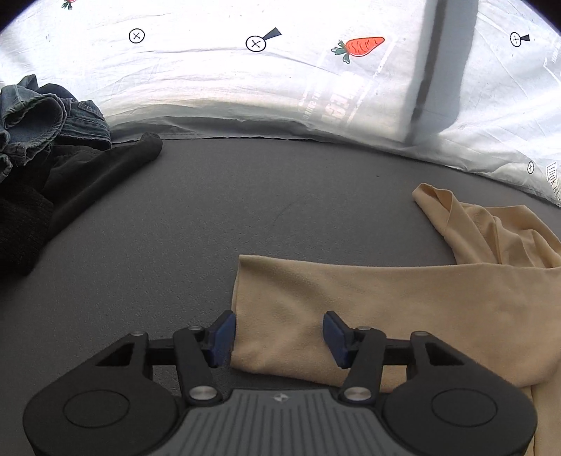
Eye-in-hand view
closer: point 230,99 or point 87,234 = point 87,234
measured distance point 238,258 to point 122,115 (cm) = 38.1
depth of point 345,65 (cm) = 28.0
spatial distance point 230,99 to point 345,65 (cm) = 17.7
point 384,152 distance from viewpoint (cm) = 34.5
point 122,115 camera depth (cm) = 35.0
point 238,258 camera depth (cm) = 19.3
